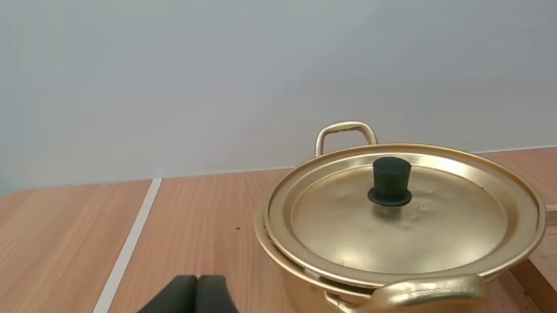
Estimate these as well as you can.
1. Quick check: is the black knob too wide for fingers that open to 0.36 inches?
yep
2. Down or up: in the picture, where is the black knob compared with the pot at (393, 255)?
up
